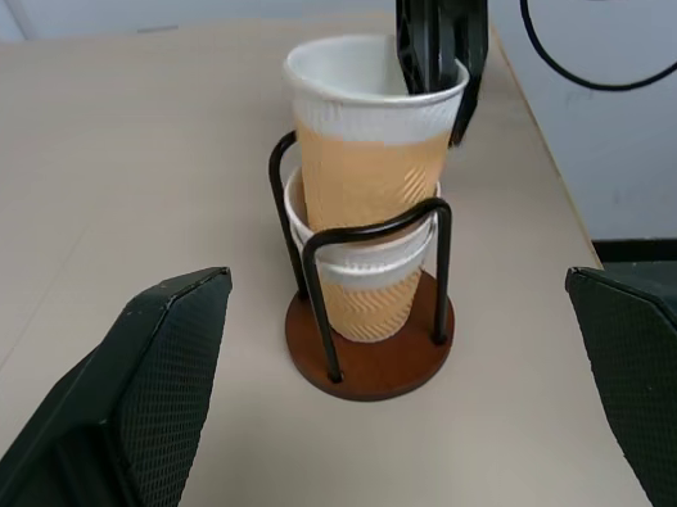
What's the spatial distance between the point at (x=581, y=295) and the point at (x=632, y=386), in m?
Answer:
0.023 m
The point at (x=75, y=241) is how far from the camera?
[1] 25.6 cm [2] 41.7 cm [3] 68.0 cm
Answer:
[2] 41.7 cm
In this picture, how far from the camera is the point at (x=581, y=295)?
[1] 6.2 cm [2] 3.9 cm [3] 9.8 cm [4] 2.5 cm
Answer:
[3] 9.8 cm
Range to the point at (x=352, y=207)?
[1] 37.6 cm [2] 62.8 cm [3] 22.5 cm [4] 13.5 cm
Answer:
[3] 22.5 cm
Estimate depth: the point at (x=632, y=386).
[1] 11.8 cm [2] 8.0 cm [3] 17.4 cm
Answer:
[2] 8.0 cm
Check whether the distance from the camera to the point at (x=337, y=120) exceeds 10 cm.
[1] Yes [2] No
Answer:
[1] Yes
